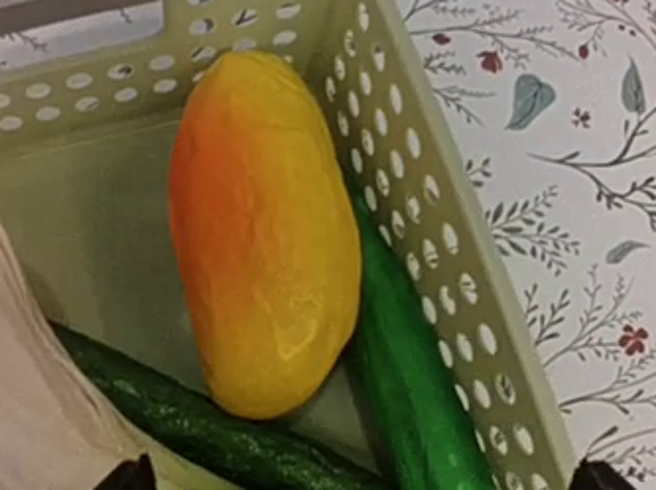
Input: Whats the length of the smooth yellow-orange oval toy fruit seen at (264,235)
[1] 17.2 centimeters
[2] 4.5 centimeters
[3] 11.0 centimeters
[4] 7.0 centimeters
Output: 3
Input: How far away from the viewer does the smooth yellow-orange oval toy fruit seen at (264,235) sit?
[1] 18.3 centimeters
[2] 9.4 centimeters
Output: 1
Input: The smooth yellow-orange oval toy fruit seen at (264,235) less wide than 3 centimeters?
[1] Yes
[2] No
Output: 2
